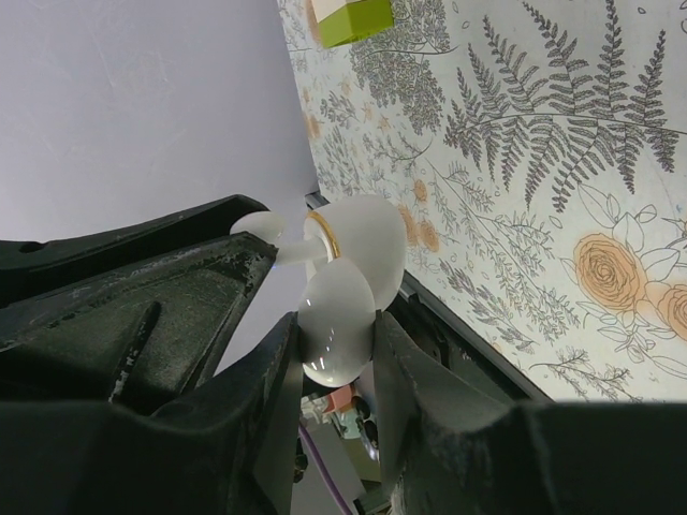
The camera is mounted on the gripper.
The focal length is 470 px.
viewer distance to the point at [203, 55]: 24.2 inches
more distant of the point at [18, 186] / the point at [543, 164]: The point at [18, 186]
nearer to lens (the point at [35, 303] / the point at [652, 108]): The point at [35, 303]
the point at [87, 297] z-depth: 4.9 inches
distance camera to the point at [190, 86]: 24.6 inches
